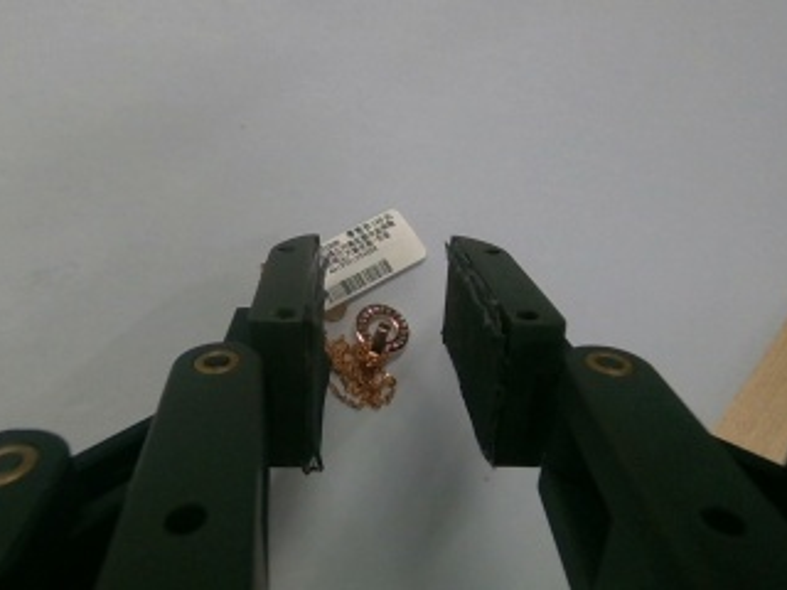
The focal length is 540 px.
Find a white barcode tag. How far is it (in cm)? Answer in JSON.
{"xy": [377, 249], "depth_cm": 12.7}
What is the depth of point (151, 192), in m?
0.126
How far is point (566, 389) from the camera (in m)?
0.072
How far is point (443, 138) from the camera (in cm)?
14.4
